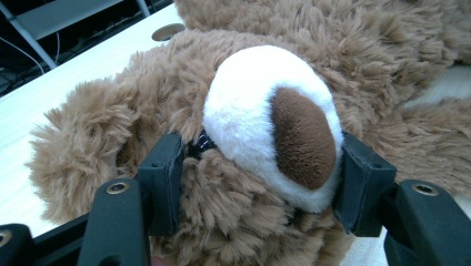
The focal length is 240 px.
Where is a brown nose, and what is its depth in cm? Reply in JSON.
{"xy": [302, 137], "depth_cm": 8.5}
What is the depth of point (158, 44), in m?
0.316
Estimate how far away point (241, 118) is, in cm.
8.8
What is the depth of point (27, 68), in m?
1.728
